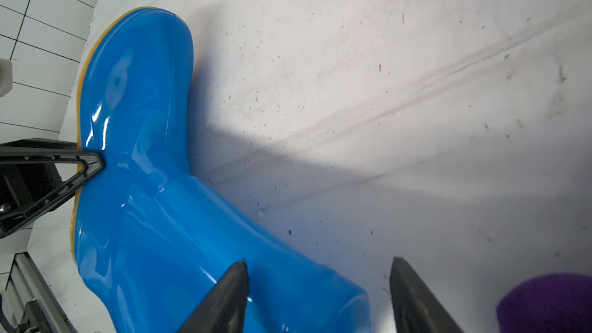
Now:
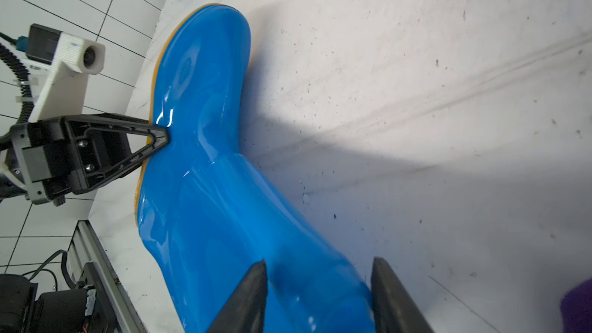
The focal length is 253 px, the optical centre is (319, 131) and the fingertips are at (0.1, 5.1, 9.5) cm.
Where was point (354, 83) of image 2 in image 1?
[302, 90]
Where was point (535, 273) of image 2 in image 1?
[473, 278]
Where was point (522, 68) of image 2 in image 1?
[457, 73]
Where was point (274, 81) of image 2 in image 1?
[221, 89]
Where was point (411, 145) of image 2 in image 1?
[360, 154]
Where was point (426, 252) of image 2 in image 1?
[378, 263]
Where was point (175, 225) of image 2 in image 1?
[120, 255]
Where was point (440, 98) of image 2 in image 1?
[385, 105]
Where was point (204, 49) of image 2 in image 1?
[137, 60]
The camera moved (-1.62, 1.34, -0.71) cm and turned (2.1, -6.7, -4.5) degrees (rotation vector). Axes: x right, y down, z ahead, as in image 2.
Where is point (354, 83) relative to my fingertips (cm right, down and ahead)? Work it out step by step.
Match in image 1: (302, 90)
Lens distortion: small
With the camera's turn undone = (302, 90) rotated by (-2.1, 6.7, 4.5) degrees = (334, 99)
Disparity in x = 334 - 354 = -20 px
Pixels from centre = 334 - 319 = 15 px
Depth = (focal length * move right - pixels from centre * move ahead) / disparity = (253 * (-1.62) - 15 * (-0.71)) / (-20) = (-409.86 - (-10.65)) / (-20) = -399.21 / (-20) = 20.0 cm
Right of the camera ~ 2.8 cm
Down from the camera ~ -3.5 cm
From the fingertips = (right, down, depth) - fingertips = (2.8, -3.5, 20.0) - (0.1, 5.1, 9.5) = (2.7, -8.6, 10.5) cm
If I closed now, would that point be between the fingertips? no
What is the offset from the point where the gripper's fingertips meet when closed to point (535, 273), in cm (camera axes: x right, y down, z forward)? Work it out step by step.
Match in image 1: (473, 278)
Lens distortion: small
With the camera's turn undone = (473, 278) rotated by (-2.1, 6.7, 4.5) degrees = (507, 318)
Disparity in y = 318 - 273 = 45 px
Pixels from centre = 318 - 131 = 187 px
Depth = (focal length * move down - pixels from centre * move ahead) / disparity = (253 * 1.34 - 187 * (-0.71)) / 45 = (339.02 - (-132.77)) / 45 = 471.79 / 45 = 10.5 cm
Right of the camera ~ 9.0 cm
Down from the camera ~ 5.5 cm
From the fingertips = (right, down, depth) - fingertips = (9.0, 5.5, 10.5) - (0.1, 5.1, 9.5) = (8.9, 0.4, 1.0) cm
If I closed now, would that point be between the fingertips? no
